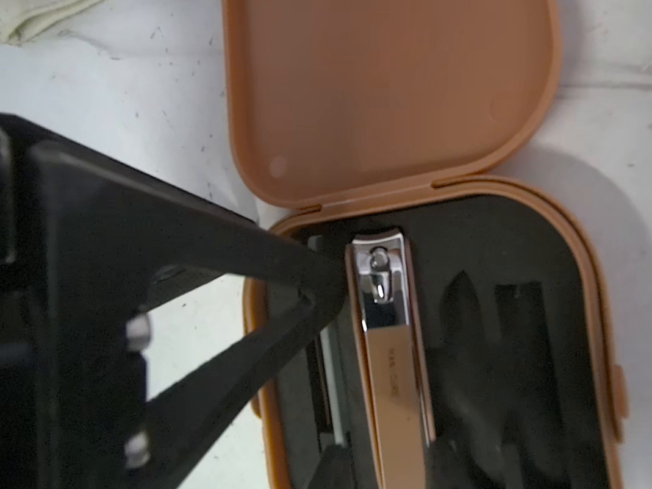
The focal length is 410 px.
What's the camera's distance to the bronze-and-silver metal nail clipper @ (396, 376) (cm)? Around 11.5 cm.
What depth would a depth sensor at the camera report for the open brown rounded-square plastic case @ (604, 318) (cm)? Around 9.2 cm.
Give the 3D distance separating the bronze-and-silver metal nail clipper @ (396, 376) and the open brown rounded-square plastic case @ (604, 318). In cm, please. Around 5.6 cm.
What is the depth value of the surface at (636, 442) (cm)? Around 10.1 cm.
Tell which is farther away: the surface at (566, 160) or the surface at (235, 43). The surface at (235, 43).
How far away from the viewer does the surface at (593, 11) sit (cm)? Around 9.8 cm.
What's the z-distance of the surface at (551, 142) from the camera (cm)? Around 10.6 cm.
